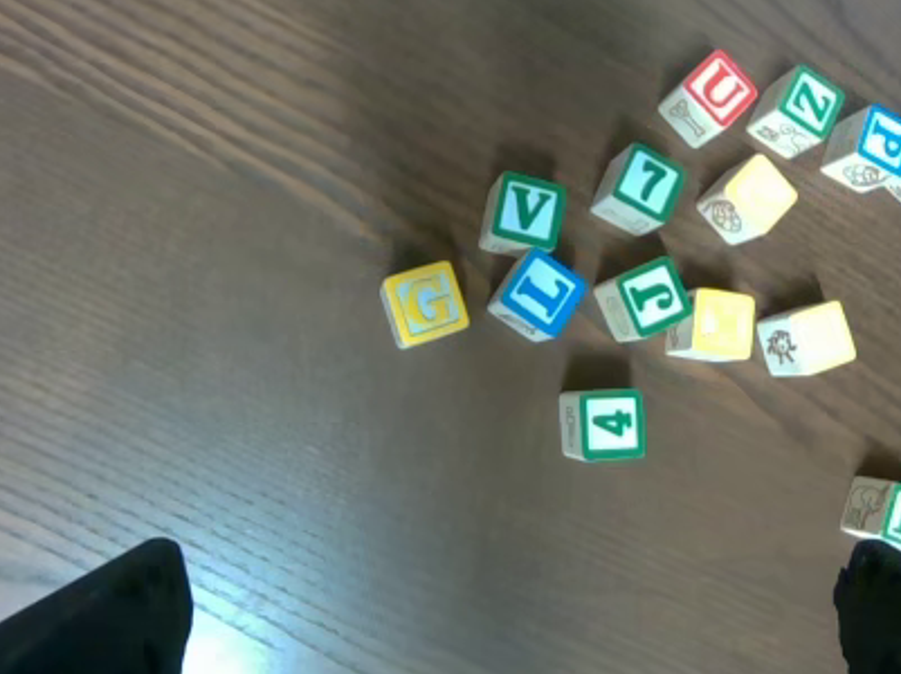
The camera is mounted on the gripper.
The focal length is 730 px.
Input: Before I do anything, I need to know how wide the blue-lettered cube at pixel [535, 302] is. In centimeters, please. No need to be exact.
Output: 3 centimeters
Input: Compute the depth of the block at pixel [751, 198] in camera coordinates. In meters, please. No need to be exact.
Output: 0.35 meters
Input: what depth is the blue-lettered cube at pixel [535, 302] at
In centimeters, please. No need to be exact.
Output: 32 centimeters
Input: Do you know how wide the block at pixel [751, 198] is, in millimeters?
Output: 40 millimeters
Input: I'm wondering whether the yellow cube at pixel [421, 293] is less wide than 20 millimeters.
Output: no
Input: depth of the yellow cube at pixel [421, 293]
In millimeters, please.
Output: 310 millimeters
